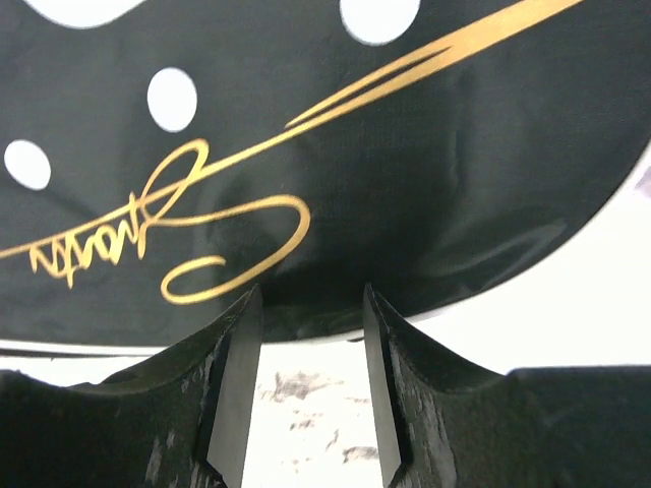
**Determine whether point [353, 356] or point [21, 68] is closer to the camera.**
Point [21, 68]

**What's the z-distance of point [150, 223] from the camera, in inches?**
About 6.4 inches

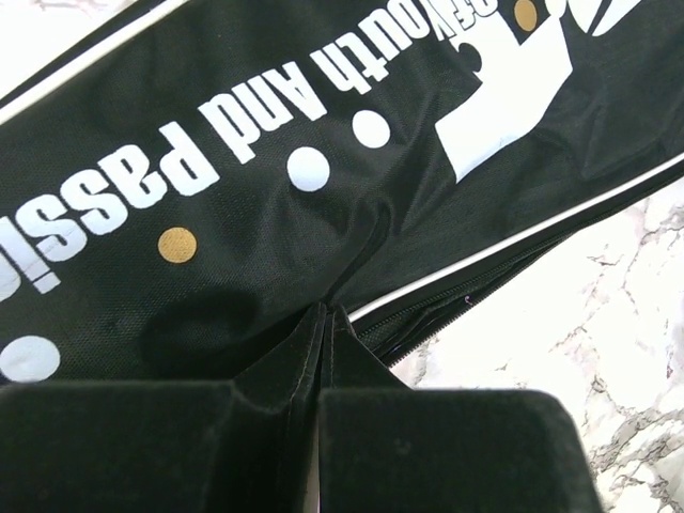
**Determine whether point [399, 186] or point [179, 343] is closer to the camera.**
Point [179, 343]

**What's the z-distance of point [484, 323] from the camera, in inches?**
About 7.7 inches

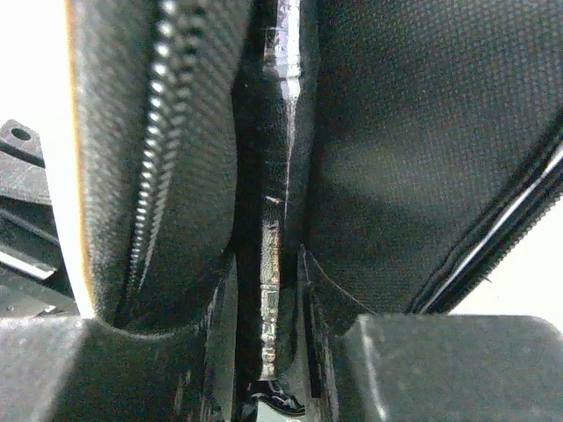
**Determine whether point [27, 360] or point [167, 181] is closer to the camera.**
Point [27, 360]

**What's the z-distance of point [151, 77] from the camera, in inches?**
About 2.3 inches

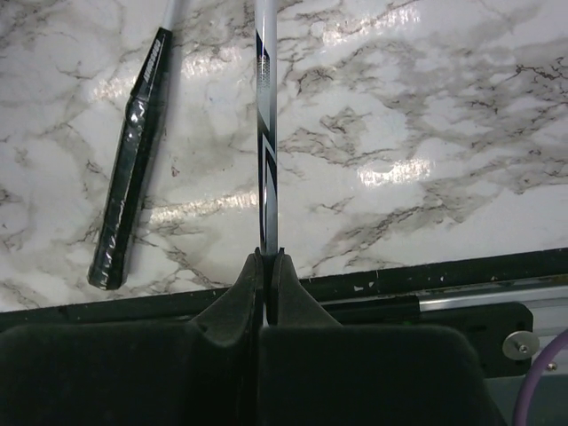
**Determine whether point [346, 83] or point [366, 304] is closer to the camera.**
Point [346, 83]

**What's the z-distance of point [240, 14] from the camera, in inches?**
About 9.2 inches

